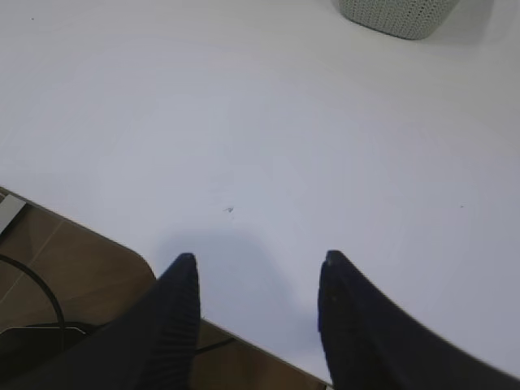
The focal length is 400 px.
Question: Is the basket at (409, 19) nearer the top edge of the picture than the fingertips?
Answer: Yes

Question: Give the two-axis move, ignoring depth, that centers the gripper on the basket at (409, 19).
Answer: Right: 181 mm, up: 49 mm

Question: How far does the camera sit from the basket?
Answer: 459 mm

